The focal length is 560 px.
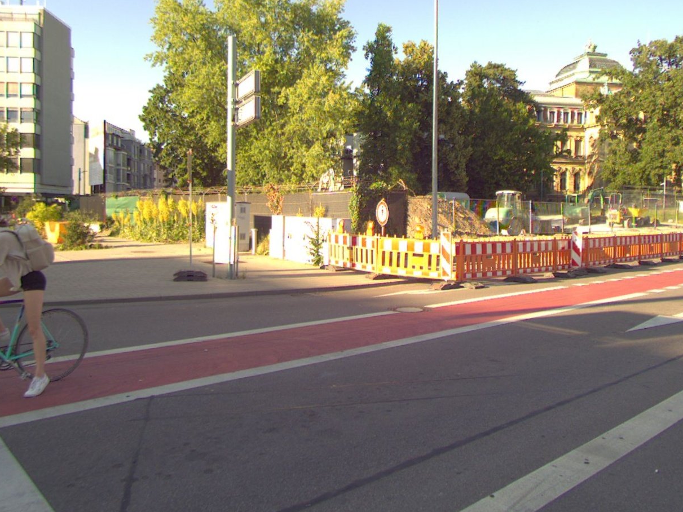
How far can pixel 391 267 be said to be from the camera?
14344 millimetres

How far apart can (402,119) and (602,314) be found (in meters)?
43.3

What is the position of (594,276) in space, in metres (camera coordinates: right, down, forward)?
(6.85, 0.52, 15.54)

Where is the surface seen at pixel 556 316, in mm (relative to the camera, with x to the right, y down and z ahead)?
(3346, 892, 8939)

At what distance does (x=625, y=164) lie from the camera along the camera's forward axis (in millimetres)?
77452

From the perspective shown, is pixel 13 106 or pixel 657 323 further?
pixel 13 106

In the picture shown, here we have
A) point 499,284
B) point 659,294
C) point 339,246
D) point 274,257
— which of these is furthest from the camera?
point 274,257

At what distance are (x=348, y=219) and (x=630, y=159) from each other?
75.5m

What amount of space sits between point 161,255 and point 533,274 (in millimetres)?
11433

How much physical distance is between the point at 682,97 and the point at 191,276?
6948cm

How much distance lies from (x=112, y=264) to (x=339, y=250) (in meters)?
6.43

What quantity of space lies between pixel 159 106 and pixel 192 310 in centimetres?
4594

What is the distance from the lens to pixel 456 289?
41.1 ft

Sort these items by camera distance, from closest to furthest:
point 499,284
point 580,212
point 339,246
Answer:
1. point 499,284
2. point 339,246
3. point 580,212

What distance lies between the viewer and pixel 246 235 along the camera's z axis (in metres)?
21.4

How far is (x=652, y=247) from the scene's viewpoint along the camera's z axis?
2141 centimetres

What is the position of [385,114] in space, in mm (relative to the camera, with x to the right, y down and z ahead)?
(3952, -12336, 50112)

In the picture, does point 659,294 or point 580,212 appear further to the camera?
point 580,212

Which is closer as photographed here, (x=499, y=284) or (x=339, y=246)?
(x=499, y=284)

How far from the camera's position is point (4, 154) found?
207ft

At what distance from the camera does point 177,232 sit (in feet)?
87.0

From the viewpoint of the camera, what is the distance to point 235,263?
16.8m

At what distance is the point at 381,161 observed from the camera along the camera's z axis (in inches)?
2015
